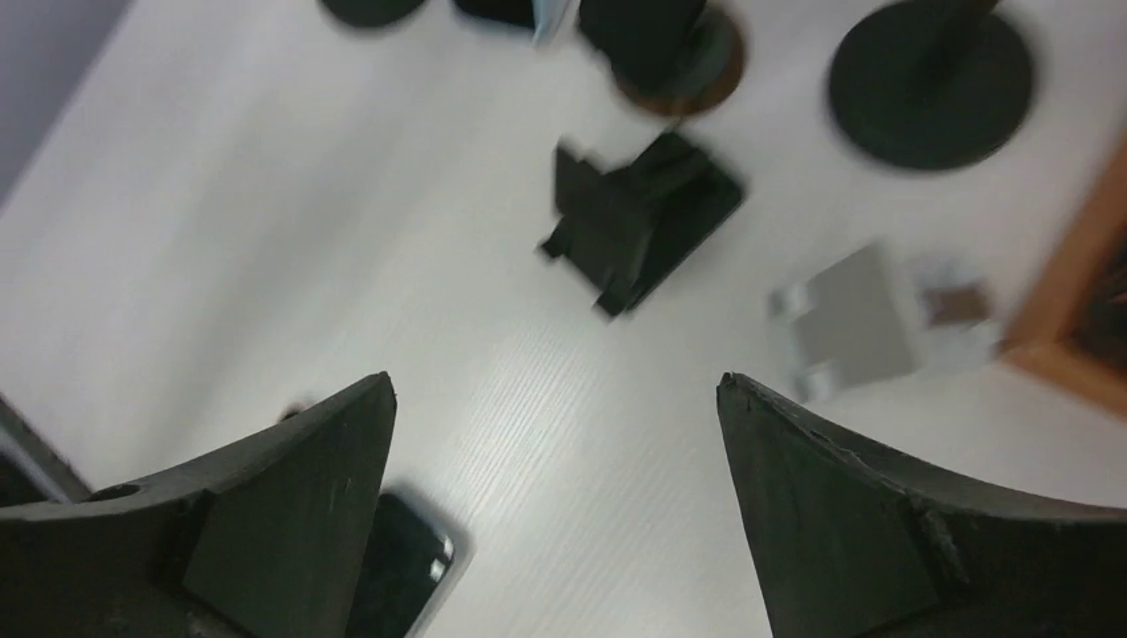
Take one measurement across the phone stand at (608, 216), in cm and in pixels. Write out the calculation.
Real size ≈ 10.0 cm
Endpoints: (566, 258), (685, 140)
Size in the image = √((685 − 566)² + (258 − 140)²) = 168 px
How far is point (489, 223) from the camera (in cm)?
40.3
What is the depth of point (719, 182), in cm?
34.8
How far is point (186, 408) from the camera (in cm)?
44.3
